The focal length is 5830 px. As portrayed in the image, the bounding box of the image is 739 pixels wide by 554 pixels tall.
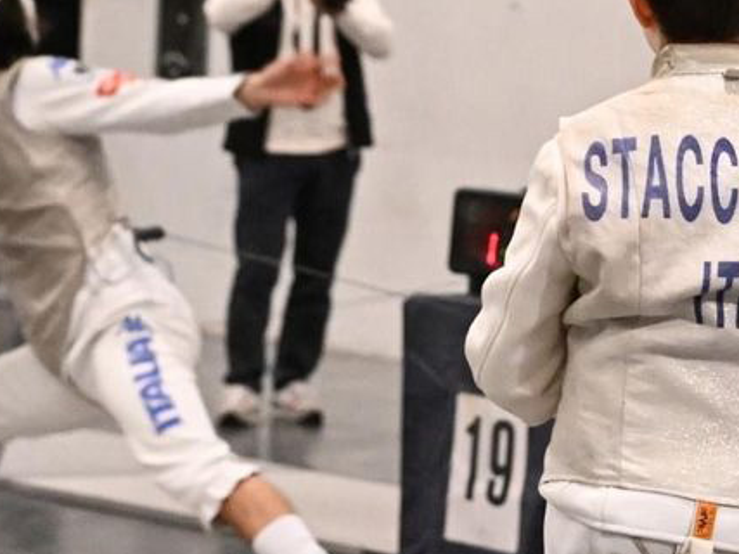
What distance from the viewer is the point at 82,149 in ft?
36.2

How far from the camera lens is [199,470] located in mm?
10600

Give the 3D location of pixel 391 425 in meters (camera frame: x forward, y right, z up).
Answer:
(17.70, 0.07, -0.45)

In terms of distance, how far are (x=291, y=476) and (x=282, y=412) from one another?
94.9 inches

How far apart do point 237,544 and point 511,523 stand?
270 centimetres

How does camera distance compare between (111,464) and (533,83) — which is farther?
(533,83)

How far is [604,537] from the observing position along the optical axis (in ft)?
19.4

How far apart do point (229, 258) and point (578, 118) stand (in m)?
16.3

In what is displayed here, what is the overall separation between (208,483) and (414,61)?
1048cm

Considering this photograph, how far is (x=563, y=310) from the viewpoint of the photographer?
6.11 m

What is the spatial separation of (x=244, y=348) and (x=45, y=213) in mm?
6457

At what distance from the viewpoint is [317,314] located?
17781mm

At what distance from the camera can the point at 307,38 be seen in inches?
682

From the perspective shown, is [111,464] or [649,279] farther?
[111,464]

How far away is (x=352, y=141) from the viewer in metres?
17.5

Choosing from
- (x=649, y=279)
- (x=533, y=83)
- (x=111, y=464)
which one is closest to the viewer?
(x=649, y=279)

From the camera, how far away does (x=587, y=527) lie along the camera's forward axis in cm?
594

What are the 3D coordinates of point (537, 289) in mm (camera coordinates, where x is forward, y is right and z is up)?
(6020, 173, -13)

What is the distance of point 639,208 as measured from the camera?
5.92 metres

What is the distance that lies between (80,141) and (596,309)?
5.11 metres

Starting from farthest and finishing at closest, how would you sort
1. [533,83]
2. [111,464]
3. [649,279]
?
[533,83], [111,464], [649,279]

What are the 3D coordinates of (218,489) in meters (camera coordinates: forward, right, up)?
(10.58, -0.27, -0.38)
